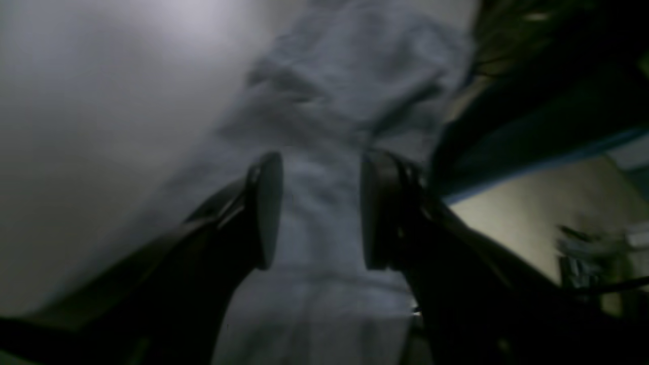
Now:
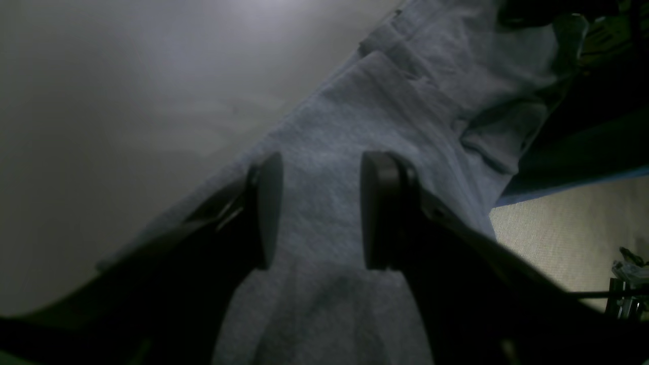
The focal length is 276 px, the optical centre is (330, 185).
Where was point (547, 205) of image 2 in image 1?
[486, 198]
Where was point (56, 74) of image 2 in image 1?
out of view
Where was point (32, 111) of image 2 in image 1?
out of view
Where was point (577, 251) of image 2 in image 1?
[519, 235]
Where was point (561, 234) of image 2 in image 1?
[503, 222]
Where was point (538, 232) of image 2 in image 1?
[483, 224]
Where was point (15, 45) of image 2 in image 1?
out of view
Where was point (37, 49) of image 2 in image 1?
out of view
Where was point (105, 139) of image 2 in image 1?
out of view
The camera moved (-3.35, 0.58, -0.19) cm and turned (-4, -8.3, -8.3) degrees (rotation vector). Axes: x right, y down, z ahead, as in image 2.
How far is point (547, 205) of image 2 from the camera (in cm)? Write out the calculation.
Same point in image 1: (486, 198)
Lens distortion: small
Corrected for the turn = (486, 198) rotated by (4, 8.3, 8.3) degrees = (540, 207)
Shift in x = 540 − 547 = -7 px, too small to triangulate
Depth ≈ 124.3 cm
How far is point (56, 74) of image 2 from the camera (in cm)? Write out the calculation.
Same point in image 1: out of view, so can't triangulate
Depth ≈ 16.4 cm
